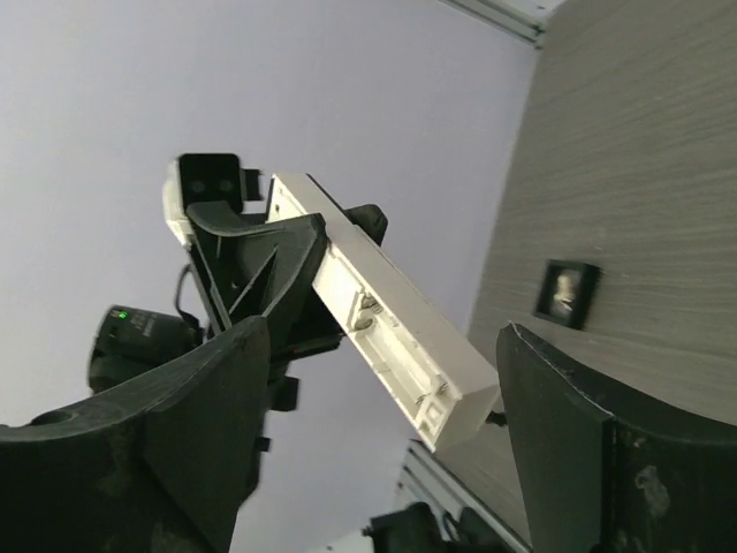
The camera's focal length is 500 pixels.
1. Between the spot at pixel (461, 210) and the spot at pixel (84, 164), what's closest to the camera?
spot at pixel (84, 164)
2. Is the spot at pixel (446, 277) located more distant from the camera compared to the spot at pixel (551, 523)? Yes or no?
Yes.
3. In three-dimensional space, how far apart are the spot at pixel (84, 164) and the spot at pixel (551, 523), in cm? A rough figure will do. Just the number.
75
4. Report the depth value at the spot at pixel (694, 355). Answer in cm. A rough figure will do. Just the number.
38
